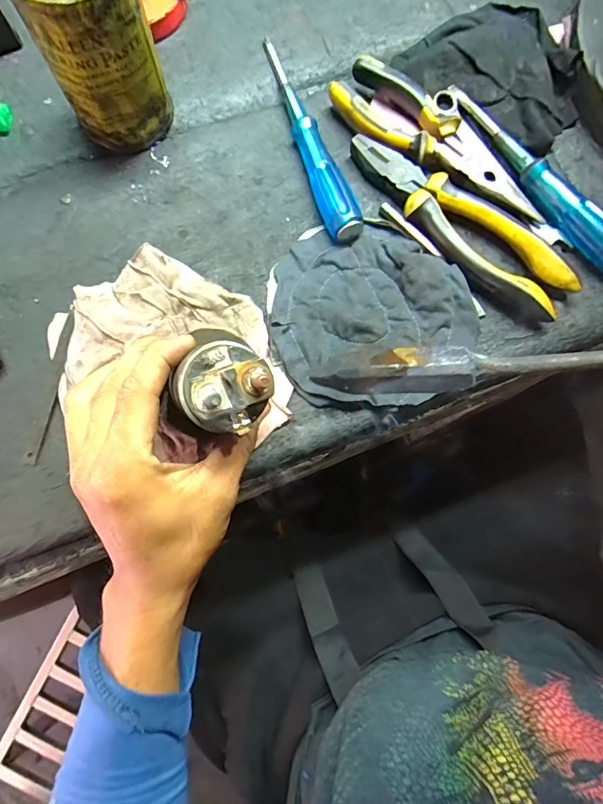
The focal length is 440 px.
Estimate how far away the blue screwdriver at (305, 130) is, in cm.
35.0
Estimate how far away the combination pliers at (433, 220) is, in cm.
33.2
